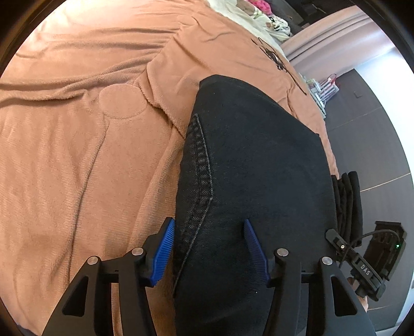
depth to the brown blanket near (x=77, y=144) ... 9.3 cm
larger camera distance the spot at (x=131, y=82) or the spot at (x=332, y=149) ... the spot at (x=332, y=149)
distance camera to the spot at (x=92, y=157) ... 10.0 cm
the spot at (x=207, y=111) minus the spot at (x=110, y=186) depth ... 3.1 cm
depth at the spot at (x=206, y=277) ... 8.9 cm
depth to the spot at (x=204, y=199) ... 10.4 cm
